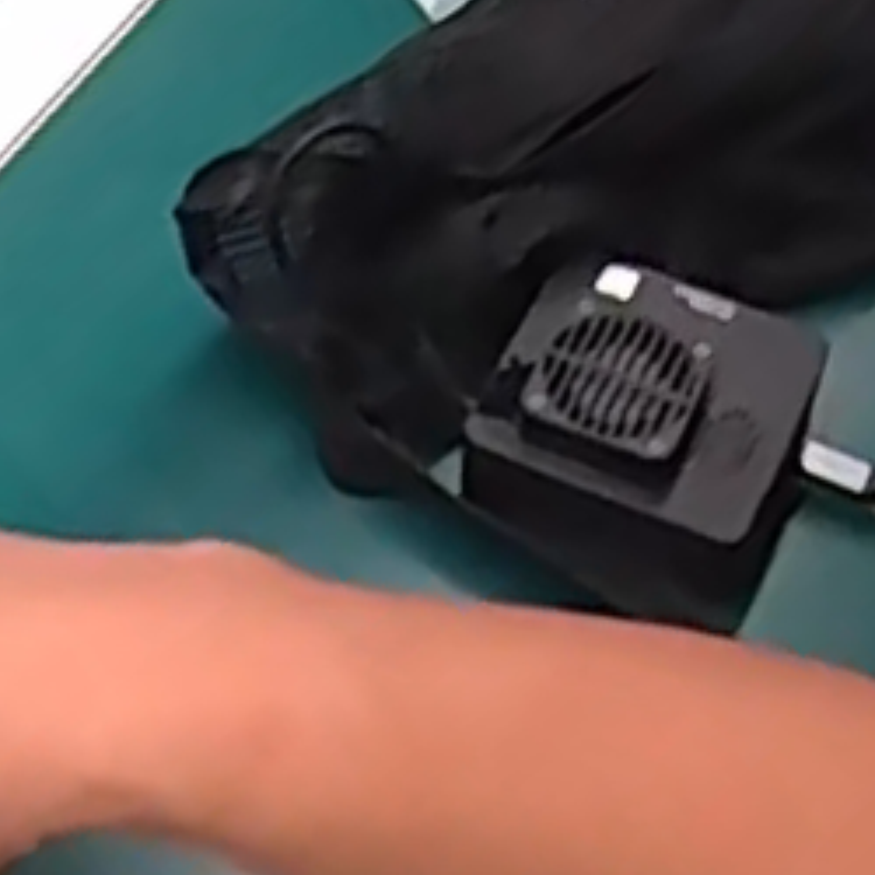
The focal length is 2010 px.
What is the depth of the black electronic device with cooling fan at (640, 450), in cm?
52.1
